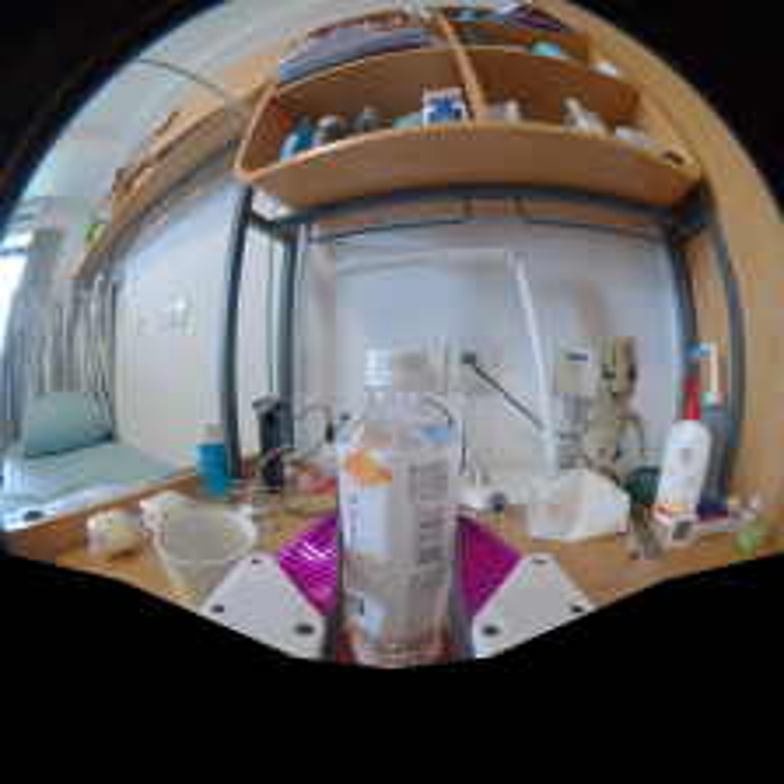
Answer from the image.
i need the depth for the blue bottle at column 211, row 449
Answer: About 14.6 inches.
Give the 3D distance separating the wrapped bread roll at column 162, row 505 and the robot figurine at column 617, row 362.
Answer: Somewhere around 24.1 inches.
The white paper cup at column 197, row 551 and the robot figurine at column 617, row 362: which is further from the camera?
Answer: The robot figurine is more distant.
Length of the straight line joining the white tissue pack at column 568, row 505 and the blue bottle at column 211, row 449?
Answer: Roughly 18.5 inches in a straight line.
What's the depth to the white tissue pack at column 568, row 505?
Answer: Looks like 11.7 inches.
